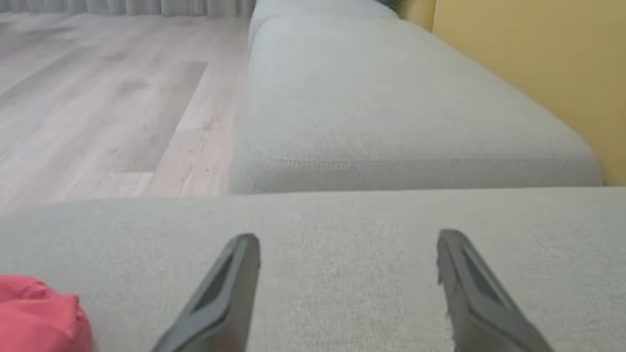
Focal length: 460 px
1. Pick the nearer of point (68, 44) and point (360, 85).
point (360, 85)
2. In this photo, does point (157, 128) lie less than 100cm from the point the shot was taken from? (yes/no)
No.
3. Could you estimate how far point (565, 301) is from the camera? Give it in centimetres. Number only.
30.0
4. What distance separates point (421, 54) from point (565, 301)? Give it in centimetres. Number only.
83.5
5. Is point (421, 54) less than 71cm away from where the picture was taken? (yes/no)
No.
6. I'd like to know which is nearer the camera: point (355, 252) or point (278, 313).
point (278, 313)
